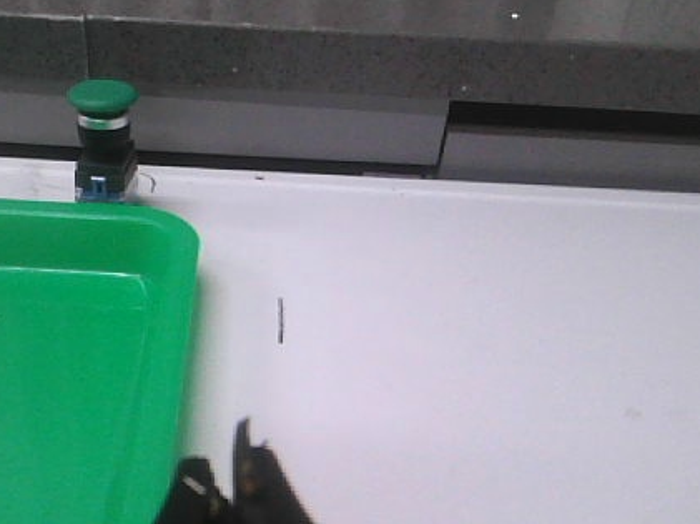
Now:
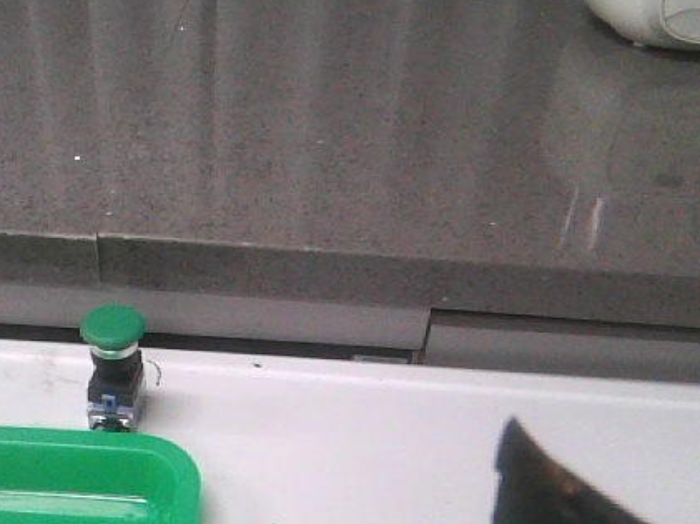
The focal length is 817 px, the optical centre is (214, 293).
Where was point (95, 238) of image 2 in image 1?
[83, 20]
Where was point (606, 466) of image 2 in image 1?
[641, 253]
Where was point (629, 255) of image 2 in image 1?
[662, 37]
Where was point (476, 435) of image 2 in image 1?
[498, 229]
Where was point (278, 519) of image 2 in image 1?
[284, 294]
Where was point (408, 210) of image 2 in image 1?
[422, 7]
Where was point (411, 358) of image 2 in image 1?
[425, 174]
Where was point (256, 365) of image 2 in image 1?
[259, 178]
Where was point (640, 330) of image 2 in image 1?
[674, 128]
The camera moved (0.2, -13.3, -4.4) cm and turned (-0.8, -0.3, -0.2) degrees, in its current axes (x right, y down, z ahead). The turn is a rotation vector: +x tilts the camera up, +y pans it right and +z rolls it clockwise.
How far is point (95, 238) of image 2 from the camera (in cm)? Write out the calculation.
In image 1: (83, 20)
Lens distortion: small
Without the rotation = (83, 20) rotated by (0.8, 0.3, 0.2) degrees = (88, 7)
Parallax in y = 7 - 238 = -231 px
Pixels from centre = 7 - 293 = -286 px
Depth = (focal length × move down - pixels from centre × move ahead) / parallax = (817 × (-13.3) - (-286) × (-4.4)) / (-231) = (-10866.1 - 1258.4) / (-231) = -12124.5 / (-231) = 52.5 cm
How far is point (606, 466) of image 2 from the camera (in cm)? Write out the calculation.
In image 1: (641, 253)
Lens distortion: small
Without the rotation = (641, 253) rotated by (0.8, 0.3, 0.2) degrees = (647, 243)
Parallax in y = 243 - 466 = -223 px
Pixels from centre = 243 - 293 = -50 px
Depth = (focal length × move down - pixels from centre × move ahead) / parallax = (817 × (-13.3) - (-50) × (-4.4)) / (-223) = (-10866.1 - 220) / (-223) = -11086.1 / (-223) = 49.7 cm
